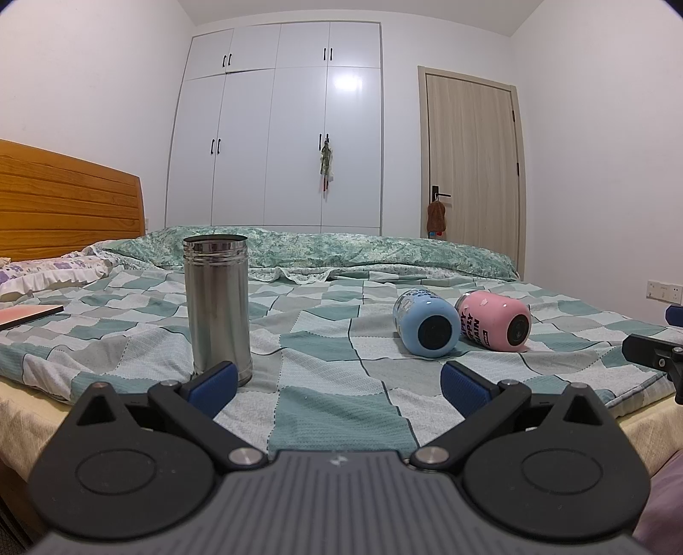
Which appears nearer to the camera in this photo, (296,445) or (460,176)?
(296,445)

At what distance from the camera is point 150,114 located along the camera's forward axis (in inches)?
71.68

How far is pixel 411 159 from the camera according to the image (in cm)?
225.2

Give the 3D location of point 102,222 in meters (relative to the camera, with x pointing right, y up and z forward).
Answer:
(-1.358, 0.344, 1.406)

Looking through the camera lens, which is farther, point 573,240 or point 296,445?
point 573,240

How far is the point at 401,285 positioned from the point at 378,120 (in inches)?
67.96

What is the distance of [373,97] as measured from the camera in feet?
7.182

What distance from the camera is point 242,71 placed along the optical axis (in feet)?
7.034

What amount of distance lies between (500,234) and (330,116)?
162.7 cm

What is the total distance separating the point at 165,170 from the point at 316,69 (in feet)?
4.822

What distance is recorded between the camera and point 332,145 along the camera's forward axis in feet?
7.337

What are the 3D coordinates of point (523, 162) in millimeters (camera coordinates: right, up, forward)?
(1533, 1021, 2240)

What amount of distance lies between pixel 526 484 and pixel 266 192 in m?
2.423

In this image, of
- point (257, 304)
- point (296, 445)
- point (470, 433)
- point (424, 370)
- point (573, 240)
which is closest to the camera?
point (470, 433)

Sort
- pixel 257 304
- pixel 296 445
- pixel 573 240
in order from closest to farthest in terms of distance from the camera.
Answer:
pixel 296 445, pixel 257 304, pixel 573 240

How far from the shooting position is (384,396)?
0.896 ft

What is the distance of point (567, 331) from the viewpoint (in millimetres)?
477

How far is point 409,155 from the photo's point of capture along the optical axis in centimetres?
224.8

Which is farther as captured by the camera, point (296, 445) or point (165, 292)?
point (165, 292)

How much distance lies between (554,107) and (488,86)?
66.5 centimetres

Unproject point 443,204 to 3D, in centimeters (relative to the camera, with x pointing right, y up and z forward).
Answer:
(76.8, 59.6, 228.7)

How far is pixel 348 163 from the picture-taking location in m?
2.254

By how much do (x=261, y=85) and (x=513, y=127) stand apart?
7.029 feet
